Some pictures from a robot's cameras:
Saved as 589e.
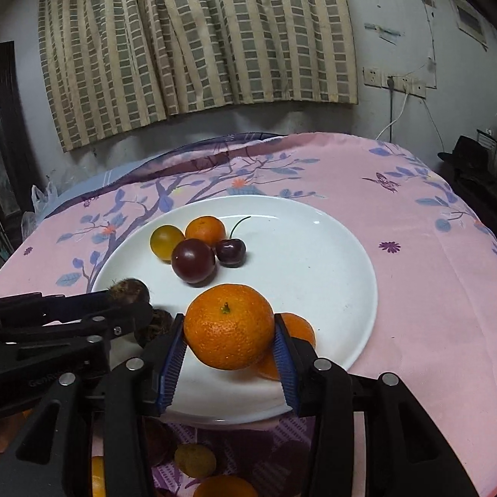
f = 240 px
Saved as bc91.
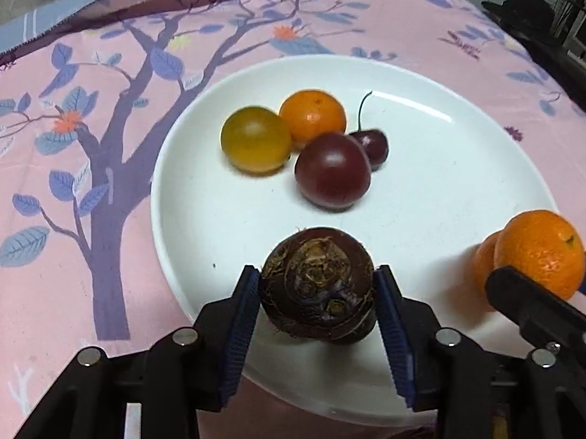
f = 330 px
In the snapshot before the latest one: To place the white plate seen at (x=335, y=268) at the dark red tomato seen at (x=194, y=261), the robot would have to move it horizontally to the left in the image.
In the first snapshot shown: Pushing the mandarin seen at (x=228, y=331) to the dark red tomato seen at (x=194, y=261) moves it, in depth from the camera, farther
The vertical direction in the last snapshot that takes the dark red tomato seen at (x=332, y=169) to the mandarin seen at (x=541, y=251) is down.
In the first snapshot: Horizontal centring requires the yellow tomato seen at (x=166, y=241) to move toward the right.
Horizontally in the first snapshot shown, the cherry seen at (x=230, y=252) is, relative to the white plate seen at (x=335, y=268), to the left.
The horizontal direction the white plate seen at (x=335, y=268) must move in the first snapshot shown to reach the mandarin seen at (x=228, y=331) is left.
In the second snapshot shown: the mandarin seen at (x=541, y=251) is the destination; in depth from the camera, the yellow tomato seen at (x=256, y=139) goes closer
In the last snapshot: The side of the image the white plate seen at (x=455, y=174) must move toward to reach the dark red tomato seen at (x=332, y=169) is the left.
